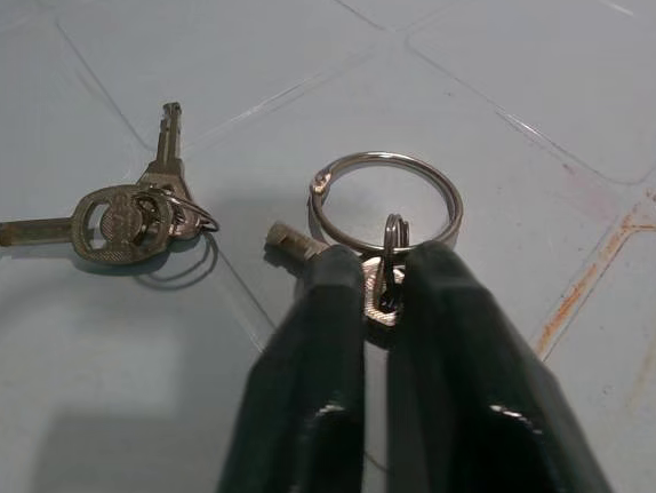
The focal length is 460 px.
[request] the depth at point (x=199, y=312)? Reply in plain English.
[reply] It's roughly 4.3 inches from the lens.
[request] Please report the distance between the lens and point (x=201, y=408). Reply in plain English.
[reply] Roughly 3.7 inches.
[request] how far away is point (x=494, y=32) from the camera in this shot
Reply in plain English.
[reply] Its depth is about 7.4 inches.
[request] How far away does point (x=181, y=197) sit from the point where this was shot? Reply in plain English.
[reply] Looks like 4.7 inches.
